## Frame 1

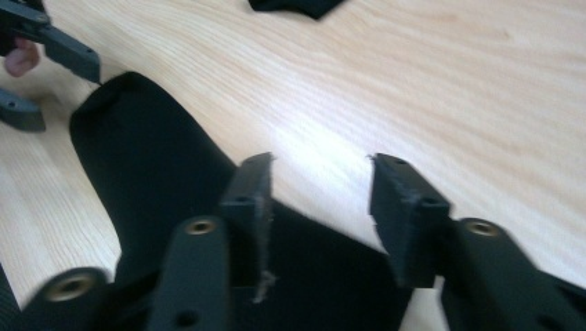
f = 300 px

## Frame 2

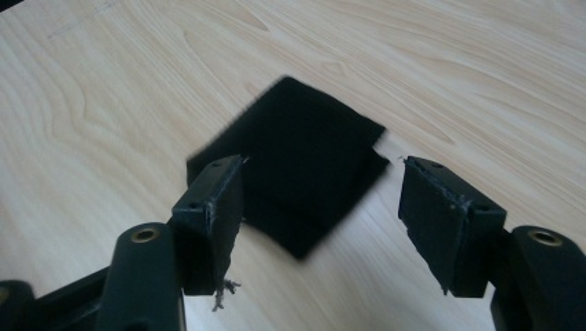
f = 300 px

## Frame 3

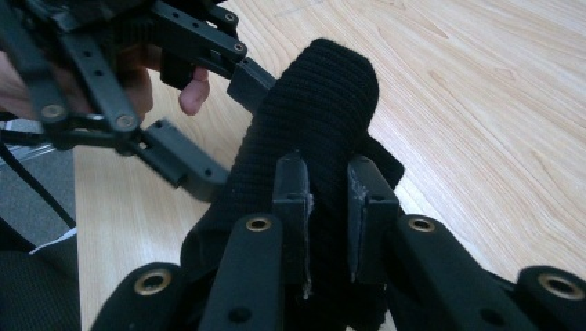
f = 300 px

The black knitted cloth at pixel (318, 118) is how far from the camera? 8.5 cm
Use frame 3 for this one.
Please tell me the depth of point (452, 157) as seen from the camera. 24.1 cm
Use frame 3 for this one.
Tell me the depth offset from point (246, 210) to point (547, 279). -3.2 cm
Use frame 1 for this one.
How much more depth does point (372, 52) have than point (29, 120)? 6.1 cm
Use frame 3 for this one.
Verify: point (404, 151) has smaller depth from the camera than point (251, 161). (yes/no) no
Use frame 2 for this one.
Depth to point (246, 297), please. 16.3 cm
